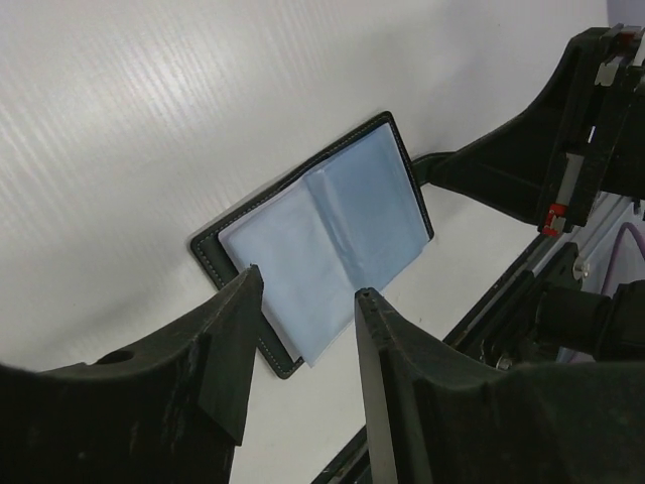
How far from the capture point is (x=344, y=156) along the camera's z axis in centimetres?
24.5

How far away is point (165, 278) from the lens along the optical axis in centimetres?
19.5

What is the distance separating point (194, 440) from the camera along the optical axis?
3.12 inches

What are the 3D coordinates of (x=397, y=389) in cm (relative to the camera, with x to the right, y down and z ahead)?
(1.4, 2.7, 7.4)

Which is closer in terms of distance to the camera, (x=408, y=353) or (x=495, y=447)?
(x=495, y=447)

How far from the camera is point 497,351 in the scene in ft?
1.257

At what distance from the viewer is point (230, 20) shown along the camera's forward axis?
0.657ft

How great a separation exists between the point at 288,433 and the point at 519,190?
21.1cm

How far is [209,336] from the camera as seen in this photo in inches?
3.69

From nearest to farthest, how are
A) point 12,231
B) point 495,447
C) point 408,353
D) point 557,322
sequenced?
1. point 495,447
2. point 408,353
3. point 12,231
4. point 557,322

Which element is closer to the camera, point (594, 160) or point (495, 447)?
point (495, 447)

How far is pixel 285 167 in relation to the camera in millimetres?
229

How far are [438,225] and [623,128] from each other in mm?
146

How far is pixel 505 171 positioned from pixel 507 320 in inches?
8.00

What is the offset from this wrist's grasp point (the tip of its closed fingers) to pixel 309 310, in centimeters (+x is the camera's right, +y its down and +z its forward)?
(-0.3, 2.0, 9.4)

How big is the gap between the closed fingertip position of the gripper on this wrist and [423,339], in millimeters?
64

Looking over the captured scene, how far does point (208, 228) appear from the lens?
20.2 cm

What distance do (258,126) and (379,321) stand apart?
150 mm

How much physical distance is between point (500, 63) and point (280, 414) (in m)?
0.339

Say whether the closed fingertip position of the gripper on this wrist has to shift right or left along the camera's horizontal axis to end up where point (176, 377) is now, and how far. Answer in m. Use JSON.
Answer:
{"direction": "left", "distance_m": 0.020}

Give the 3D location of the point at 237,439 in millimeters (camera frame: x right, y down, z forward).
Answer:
(-26, 57, 116)

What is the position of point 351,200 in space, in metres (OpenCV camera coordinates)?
(0.017, -0.030, 0.252)

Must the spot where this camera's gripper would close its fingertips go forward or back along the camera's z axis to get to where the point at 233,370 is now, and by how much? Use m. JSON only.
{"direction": "back", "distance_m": 0.038}

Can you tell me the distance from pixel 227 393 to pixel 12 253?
0.120m

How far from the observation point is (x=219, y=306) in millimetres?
118

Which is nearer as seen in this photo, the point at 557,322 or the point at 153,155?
the point at 153,155

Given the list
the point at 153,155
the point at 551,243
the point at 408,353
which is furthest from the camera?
the point at 551,243
